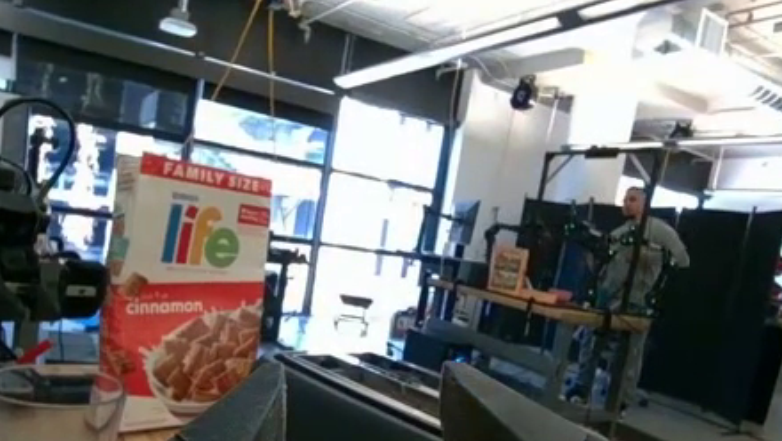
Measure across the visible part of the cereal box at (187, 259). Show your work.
Physical size ≈ 29.3 cm
Edges: (171, 412), (198, 166)
Size in pixels = sqrt((198 - 171)^2 + (412 - 166)^2) = 247 px
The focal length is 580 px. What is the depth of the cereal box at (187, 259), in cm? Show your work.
Depth = focal length * physical size / size in pixels = 580 * 29.3 / 247 = 68.8 cm
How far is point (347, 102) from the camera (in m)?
5.583
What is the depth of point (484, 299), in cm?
375.5
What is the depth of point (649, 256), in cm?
357.6
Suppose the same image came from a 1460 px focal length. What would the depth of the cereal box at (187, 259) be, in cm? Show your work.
Depth = focal length * physical size / size in pixels = 1460 * 29.3 / 247 = 173.2 cm
